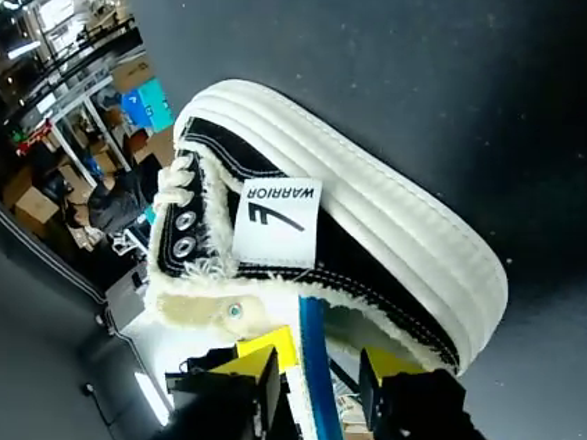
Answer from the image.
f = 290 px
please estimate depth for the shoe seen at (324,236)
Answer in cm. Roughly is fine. 11
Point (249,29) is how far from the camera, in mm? 134
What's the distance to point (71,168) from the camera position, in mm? 1973
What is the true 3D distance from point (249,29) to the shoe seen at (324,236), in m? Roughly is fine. 0.12
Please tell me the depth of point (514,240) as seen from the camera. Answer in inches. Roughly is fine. 3
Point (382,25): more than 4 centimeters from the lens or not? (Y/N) Y.
